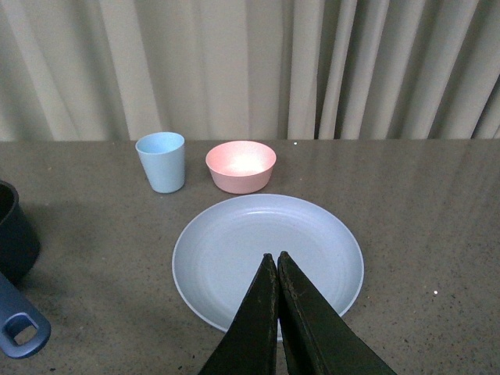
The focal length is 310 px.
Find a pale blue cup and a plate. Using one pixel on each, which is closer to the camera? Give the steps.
Pale blue cup: at (162, 162), depth ≈ 47.3 cm
Plate: at (221, 246), depth ≈ 40.6 cm
Depths: 40.6 < 47.3
Closer to the camera: plate
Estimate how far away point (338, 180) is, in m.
0.547
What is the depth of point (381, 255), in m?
0.401
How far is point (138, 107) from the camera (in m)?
0.638
